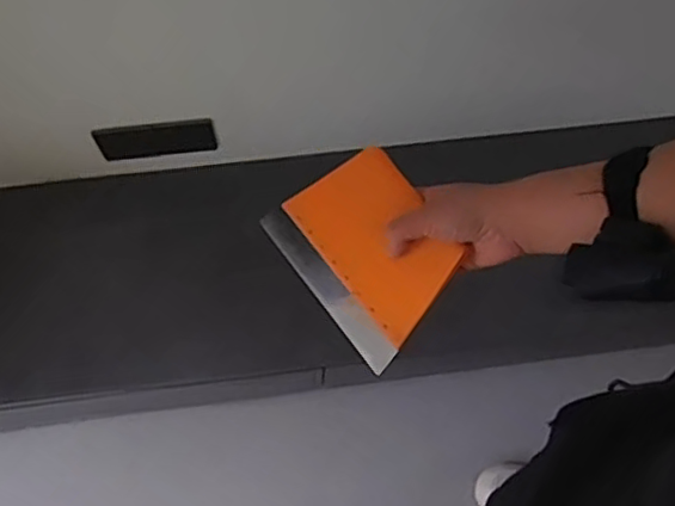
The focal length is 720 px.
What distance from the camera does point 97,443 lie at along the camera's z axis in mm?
1329

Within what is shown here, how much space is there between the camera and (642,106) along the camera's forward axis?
1.123 m

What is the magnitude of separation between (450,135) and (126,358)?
66.6 cm

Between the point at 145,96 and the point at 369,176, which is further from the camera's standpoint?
the point at 145,96

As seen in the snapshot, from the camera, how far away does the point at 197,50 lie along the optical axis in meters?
1.076

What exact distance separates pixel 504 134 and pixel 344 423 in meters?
0.651

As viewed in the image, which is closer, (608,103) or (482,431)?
(608,103)

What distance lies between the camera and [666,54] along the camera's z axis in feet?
3.224

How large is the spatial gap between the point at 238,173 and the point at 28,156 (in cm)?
32.9

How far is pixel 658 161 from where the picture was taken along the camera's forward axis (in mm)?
443

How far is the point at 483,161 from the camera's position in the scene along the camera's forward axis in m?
1.229

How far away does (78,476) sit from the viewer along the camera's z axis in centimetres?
132.1

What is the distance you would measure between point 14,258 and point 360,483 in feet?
2.571

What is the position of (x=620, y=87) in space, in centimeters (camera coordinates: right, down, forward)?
(42.4, -24.8, 108.1)

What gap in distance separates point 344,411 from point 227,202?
19.95 inches

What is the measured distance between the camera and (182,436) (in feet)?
4.534

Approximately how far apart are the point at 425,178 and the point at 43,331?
682mm

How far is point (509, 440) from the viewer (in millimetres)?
1413

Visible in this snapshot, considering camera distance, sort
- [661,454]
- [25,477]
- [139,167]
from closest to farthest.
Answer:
[661,454], [139,167], [25,477]

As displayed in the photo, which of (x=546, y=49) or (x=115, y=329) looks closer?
(x=546, y=49)

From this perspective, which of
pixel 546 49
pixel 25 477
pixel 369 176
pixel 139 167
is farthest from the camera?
pixel 25 477

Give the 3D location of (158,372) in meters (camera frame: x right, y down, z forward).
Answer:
(-0.307, 0.206, 1.233)

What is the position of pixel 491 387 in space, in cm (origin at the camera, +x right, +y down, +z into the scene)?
(29.8, 26.0, 139.2)
